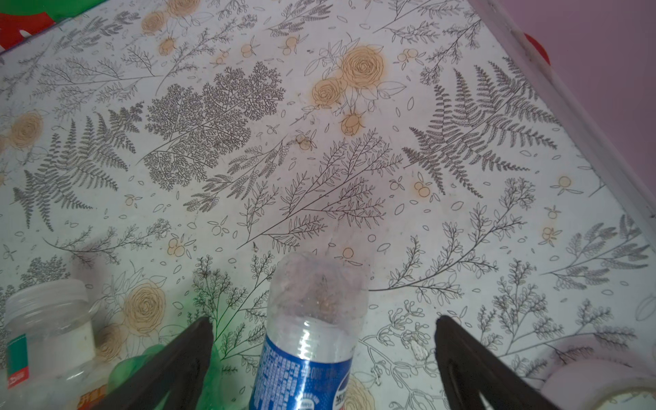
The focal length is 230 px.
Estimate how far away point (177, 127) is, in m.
0.230
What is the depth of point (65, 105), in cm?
25.1
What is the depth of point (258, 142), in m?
0.216
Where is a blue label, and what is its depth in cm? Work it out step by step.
Location: (297, 383)
Opposite edges: (257, 372), (345, 394)
Span in the image = sqrt((345 - 257)**2 + (394 - 372)**2) = 91 px
Actual span ~ 5.2 cm
Distance = focal length * actual span / span in the image = 230 * 5.2 / 91 = 13.1 cm
